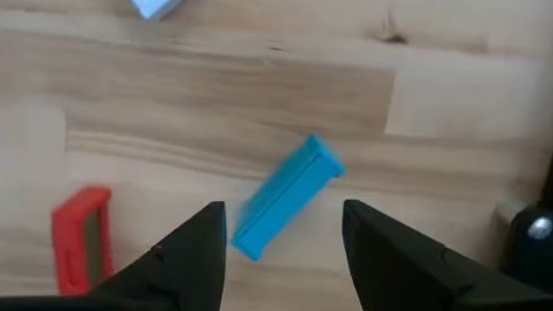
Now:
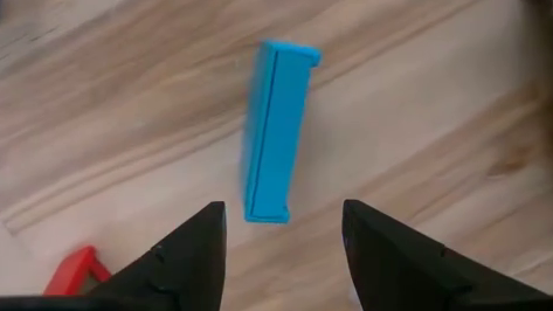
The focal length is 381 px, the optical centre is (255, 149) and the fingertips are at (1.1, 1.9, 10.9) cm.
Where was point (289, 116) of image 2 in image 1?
[302, 196]
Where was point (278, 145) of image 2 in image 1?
[284, 209]
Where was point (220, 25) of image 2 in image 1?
[293, 108]
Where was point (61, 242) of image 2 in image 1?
[91, 175]
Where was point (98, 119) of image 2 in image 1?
[178, 115]
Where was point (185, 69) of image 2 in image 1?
[253, 120]
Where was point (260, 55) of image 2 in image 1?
[305, 142]
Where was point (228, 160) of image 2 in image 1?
[240, 195]
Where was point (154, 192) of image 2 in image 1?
[177, 183]
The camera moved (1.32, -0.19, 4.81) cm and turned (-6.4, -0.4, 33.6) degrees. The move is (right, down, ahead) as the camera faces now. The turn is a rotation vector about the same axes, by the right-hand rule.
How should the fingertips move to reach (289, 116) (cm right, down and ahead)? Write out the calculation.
Match in image 1: (302, 196)
Lens distortion: small
With the camera's turn undone = (302, 196) rotated by (6.4, 0.4, -33.6) degrees = (310, 121)
Disparity in x = 310 − 289 = 21 px
Pixels from centre = 310 − 255 = 55 px
Depth = (focal length × move right − pixels from centre × move ahead) ÷ disparity = (381 × 1.32 − 55 × 4.81) ÷ 21 = (502.92 − 264.55) ÷ 21 = 238.37 ÷ 21 = 11.4 cm
Right of the camera = (x − centre x) × depth ÷ focal length = (289 − 255) × 11.4 ÷ 381 = 1.0 cm
Down from the camera = (y − centre y) × depth ÷ focal length = (116 − 149) × 11.4 ÷ 381 = -1.0 cm
From the fingertips = (right, down, depth) − fingertips = (1.0, -1.0, 11.4) − (1.1, 1.9, 10.9) = (-0.1, -2.9, 0.5) cm
Between the fingers? no
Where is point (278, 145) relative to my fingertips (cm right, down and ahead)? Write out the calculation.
Match in image 1: (284, 209)
Lens distortion: small
With the camera's turn undone = (284, 209) rotated by (6.4, 0.4, -33.6) degrees = (302, 142)
Disparity in x = 302 − 278 = 24 px
Pixels from centre = 302 − 255 = 47 px
Depth = (focal length × move right − pixels from centre × move ahead) ÷ disparity = (381 × 1.32 − 47 × 4.81) ÷ 24 = (502.92 − 226.07) ÷ 24 = 276.85 ÷ 24 = 11.5 cm
Right of the camera = (x − centre x) × depth ÷ focal length = (278 − 255) × 11.5 ÷ 381 = 0.7 cm
Down from the camera = (y − centre y) × depth ÷ focal length = (145 − 149) × 11.5 ÷ 381 = -0.1 cm
From the fingertips = (right, down, depth) − fingertips = (0.7, -0.1, 11.5) − (1.1, 1.9, 10.9) = (-0.4, -2.0, 0.6) cm
Between the fingers? maybe
